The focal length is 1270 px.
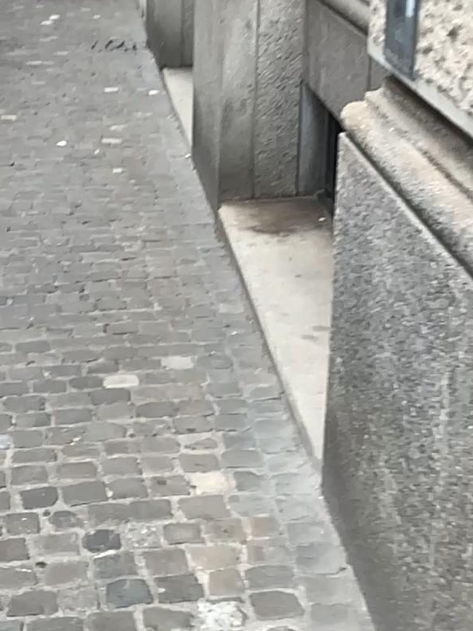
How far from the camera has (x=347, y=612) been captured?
8.10ft

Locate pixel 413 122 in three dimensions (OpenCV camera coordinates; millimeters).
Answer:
(322, -350, 2296)

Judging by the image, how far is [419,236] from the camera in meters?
2.09

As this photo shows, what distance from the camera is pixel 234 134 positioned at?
4866mm

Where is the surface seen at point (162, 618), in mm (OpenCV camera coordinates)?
(-140, 567, 2466)

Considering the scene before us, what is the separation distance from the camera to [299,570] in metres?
2.62

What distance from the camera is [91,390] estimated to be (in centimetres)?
340

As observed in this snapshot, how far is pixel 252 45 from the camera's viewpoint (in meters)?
4.73

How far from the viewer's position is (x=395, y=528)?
2.26m

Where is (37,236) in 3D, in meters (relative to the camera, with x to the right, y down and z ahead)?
(-0.72, -0.29, 4.58)

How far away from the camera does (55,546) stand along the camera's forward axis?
270 cm

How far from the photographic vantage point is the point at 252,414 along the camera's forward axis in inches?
129
